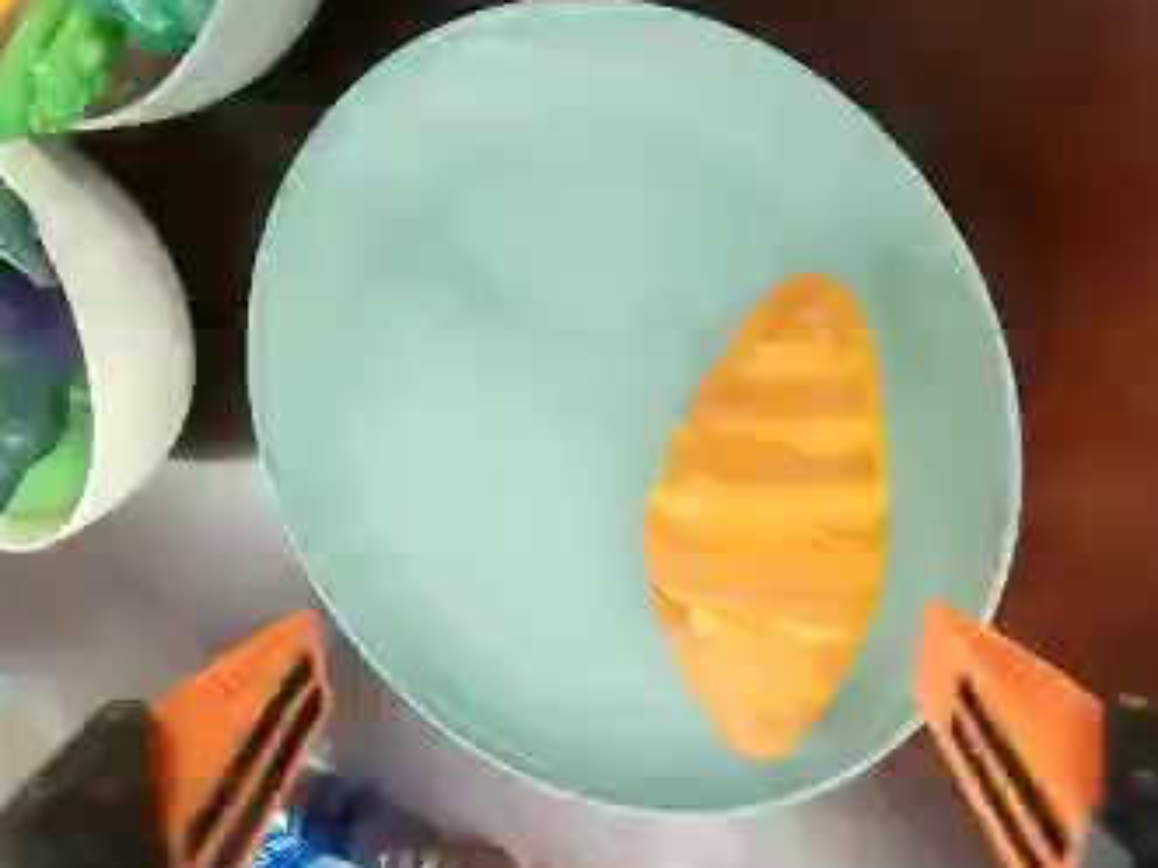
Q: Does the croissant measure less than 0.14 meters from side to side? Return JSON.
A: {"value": true}
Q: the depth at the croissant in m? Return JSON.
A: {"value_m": 0.211}
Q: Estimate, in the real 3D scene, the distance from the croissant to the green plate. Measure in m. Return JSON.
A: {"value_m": 0.135}
